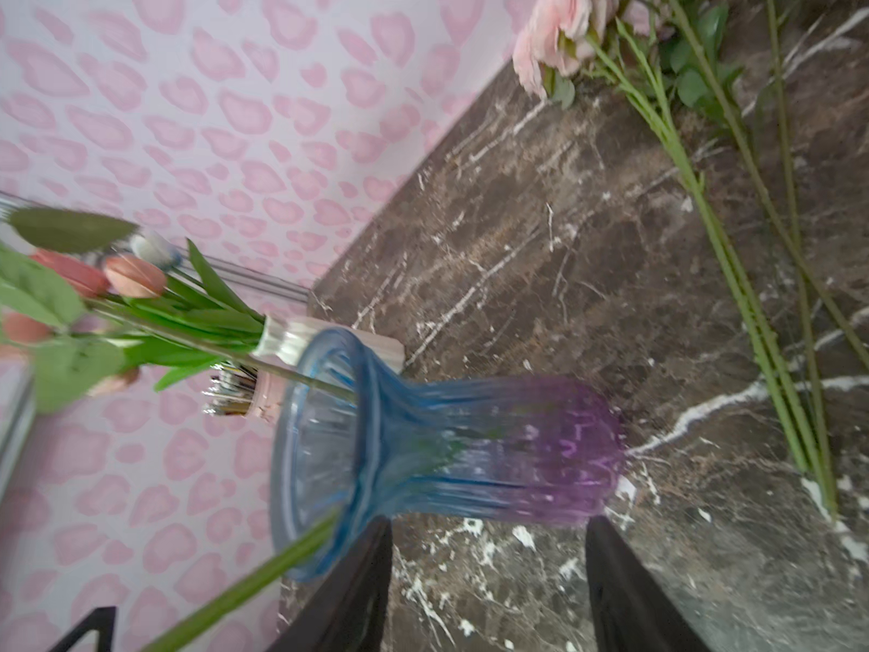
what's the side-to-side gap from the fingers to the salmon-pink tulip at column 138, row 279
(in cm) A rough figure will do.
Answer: 30 centimeters left
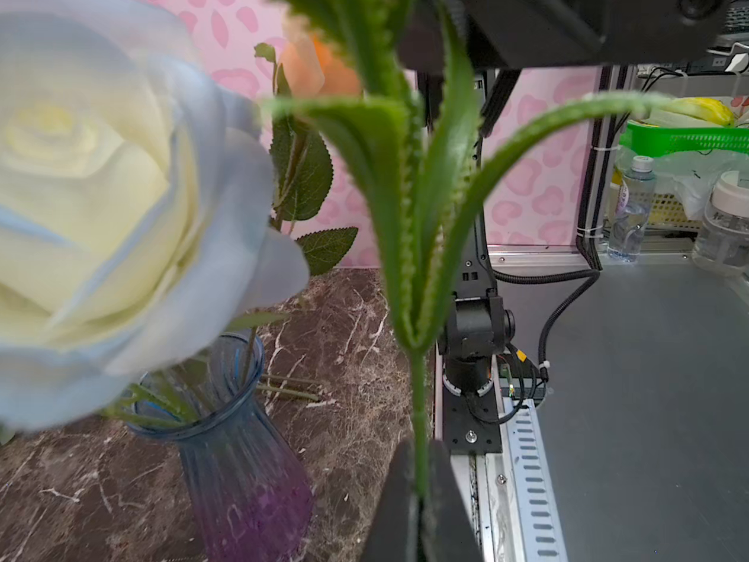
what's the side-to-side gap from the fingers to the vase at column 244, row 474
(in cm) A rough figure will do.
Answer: 15 centimeters left
